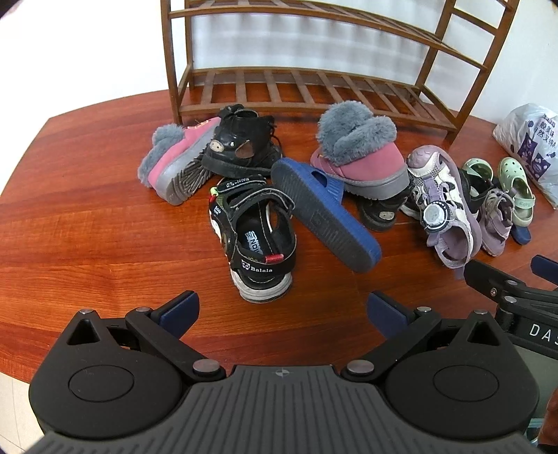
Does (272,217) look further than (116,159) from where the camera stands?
No

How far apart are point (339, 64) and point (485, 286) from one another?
26.99 inches

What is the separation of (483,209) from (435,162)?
0.23 m

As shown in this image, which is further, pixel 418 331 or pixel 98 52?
pixel 98 52

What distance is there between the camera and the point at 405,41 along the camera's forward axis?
53.8 centimetres

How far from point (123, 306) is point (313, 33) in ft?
2.29

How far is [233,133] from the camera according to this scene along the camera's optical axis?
0.31m

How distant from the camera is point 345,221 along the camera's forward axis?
29.8 centimetres

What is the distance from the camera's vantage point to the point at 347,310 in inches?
12.20

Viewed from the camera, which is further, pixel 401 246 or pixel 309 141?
pixel 309 141

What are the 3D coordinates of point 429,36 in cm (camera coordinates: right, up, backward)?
(38.7, 51.3, -46.9)

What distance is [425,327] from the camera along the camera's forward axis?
7.8 cm

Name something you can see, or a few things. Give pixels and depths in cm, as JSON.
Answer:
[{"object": "black boot", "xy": [244, 147], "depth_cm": 31.8}, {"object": "pink fur-lined boot", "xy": [359, 154], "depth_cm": 29.2}, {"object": "wooden table", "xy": [87, 227], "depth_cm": 33.2}, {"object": "black Balala sandal", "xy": [256, 231], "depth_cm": 31.4}]

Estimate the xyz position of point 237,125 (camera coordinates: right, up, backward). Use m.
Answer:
(-0.057, 0.130, -0.305)

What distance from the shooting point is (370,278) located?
338 mm

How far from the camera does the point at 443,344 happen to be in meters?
0.08

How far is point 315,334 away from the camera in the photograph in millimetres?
289

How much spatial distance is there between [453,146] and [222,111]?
2.021ft
